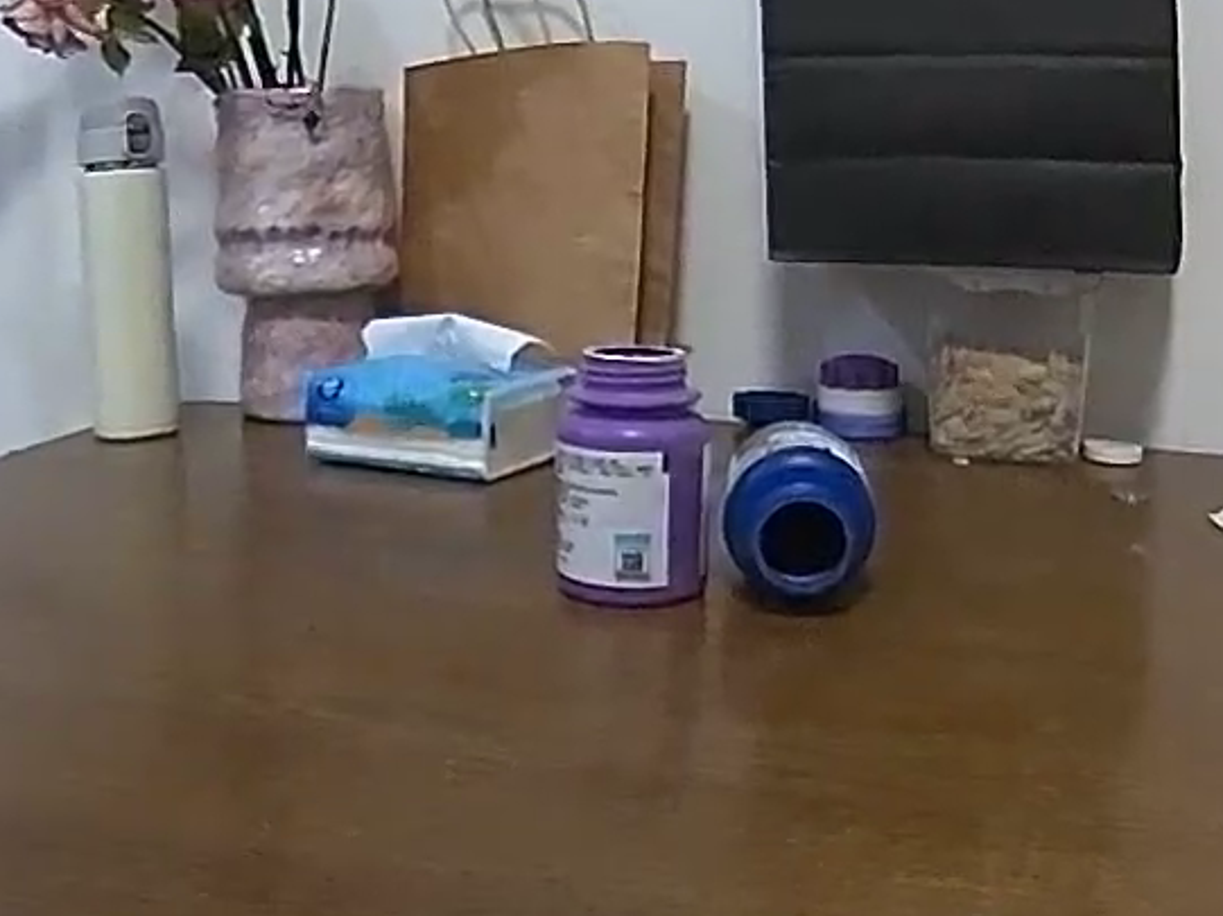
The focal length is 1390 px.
* **the purple bottle breadth:** 6.0 cm
* **the purple bottle major axis length:** 10.3 cm
* **estimated depth of the purple bottle:** 54.4 cm
